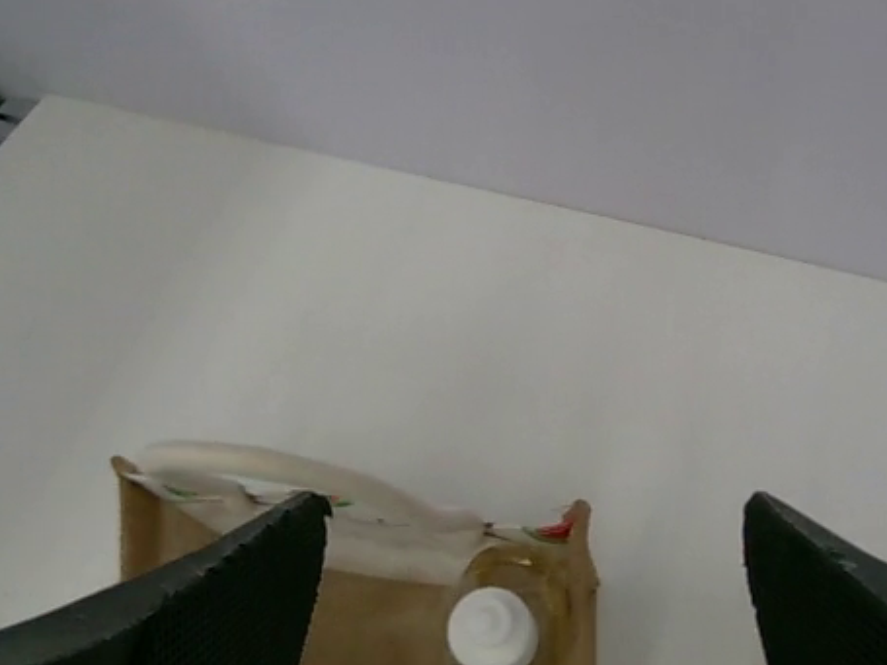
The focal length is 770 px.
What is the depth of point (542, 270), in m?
0.570
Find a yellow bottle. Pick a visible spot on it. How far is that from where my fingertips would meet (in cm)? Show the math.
Where the fingertips would meet: pixel (530, 504), depth ≈ 14.9 cm
Yellow bottle: pixel (507, 617), depth ≈ 27.0 cm
Ahead = object depth - fingertip depth = 27.0 - 14.9 = 12.1 cm
Right of the fingertips ≈ -1.1 cm
Down from the fingertips ≈ 5.6 cm
Total distance = √(ahead² + right² + down²) = √(12.1² + (-1.1)² + 5.6²) = 13.4 cm
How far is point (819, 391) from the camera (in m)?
0.511
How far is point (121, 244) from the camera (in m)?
0.607
